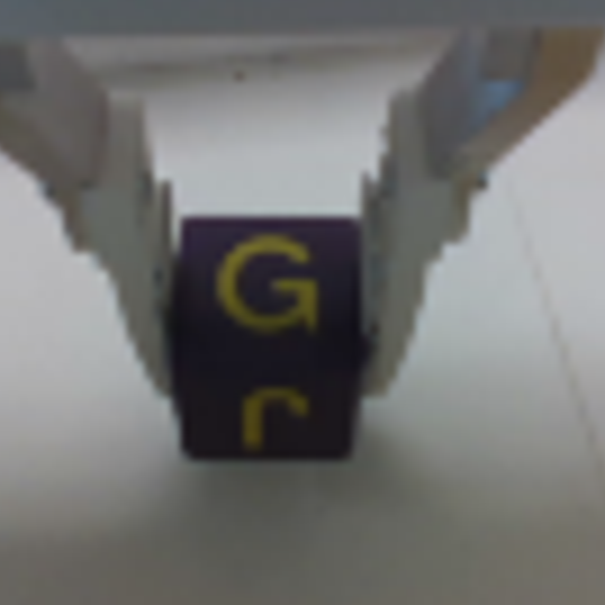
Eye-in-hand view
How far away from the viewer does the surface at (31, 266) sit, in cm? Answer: 23.5 centimeters
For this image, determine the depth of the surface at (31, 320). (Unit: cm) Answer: 22.5 centimeters
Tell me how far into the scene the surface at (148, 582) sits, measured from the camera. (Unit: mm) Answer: 187 millimeters
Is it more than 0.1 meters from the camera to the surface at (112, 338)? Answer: yep
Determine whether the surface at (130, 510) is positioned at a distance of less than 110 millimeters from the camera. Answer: nope
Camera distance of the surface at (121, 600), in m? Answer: 0.185 meters
